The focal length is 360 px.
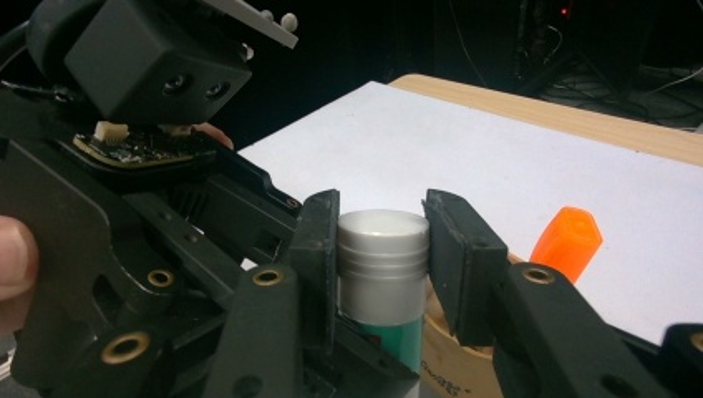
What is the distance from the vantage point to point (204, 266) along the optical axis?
7.4cm

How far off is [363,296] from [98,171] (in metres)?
0.072

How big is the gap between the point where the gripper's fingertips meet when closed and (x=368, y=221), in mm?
9

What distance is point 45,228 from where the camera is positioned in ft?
0.244

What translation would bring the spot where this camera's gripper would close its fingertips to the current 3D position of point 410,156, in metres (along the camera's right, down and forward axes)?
(0.062, -0.059, 0.316)

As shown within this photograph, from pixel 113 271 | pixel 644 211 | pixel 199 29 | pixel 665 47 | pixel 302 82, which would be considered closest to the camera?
pixel 113 271

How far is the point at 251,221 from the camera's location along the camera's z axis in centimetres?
11.8

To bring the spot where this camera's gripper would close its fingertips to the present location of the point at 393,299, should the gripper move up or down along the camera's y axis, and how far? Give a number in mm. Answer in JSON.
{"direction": "down", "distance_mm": 21}

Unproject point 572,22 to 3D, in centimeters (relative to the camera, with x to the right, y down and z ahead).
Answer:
(102.6, -81.6, 164.5)

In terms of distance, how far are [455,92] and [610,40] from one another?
127.0cm

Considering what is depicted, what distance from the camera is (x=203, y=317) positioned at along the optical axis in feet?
0.229

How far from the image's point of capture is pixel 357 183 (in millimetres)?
407

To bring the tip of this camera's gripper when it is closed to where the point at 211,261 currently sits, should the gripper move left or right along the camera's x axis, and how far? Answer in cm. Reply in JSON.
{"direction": "left", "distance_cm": 3.9}

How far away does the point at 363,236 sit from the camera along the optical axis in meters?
0.098

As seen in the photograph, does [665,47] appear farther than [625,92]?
Yes

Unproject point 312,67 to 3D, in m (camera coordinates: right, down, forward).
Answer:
(-0.139, -0.489, 1.329)

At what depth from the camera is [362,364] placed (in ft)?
0.256

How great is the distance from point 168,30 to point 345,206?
305 mm

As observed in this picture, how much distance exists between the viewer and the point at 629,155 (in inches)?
14.18

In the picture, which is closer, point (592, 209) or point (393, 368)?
point (393, 368)

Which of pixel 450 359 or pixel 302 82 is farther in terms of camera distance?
pixel 302 82

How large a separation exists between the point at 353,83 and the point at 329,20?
0.286 meters

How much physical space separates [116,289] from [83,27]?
56mm

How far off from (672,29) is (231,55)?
2028mm

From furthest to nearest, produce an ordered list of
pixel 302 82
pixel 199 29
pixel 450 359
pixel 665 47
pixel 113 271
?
pixel 665 47 > pixel 302 82 > pixel 450 359 > pixel 199 29 > pixel 113 271

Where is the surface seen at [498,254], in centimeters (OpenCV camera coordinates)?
(3.4, 1.2, 8.1)

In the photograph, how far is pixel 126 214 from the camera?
0.074 m
